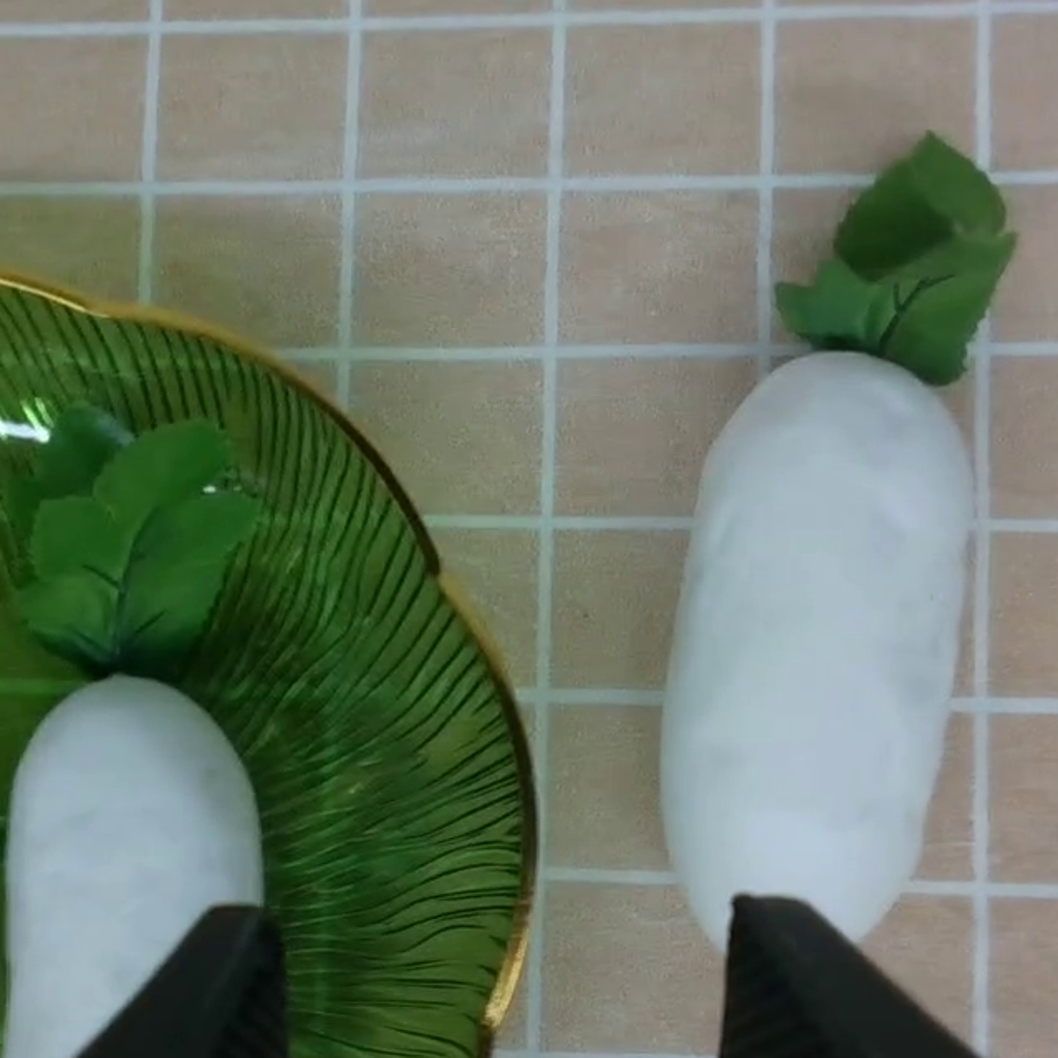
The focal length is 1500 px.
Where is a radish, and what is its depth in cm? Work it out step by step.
Pixel: (820, 610)
Edge pixels: (695, 522), (966, 561)
Size in pixels = sqrt((966 - 695)**2 + (561 - 522)**2) = 274 px
Physical size ~ 5.2 cm
Depth = focal length * physical size / size in pixels = 1500 * 5.2 / 274 = 28.5 cm
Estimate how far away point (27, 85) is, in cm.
36.0
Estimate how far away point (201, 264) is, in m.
0.352
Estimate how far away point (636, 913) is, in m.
0.329
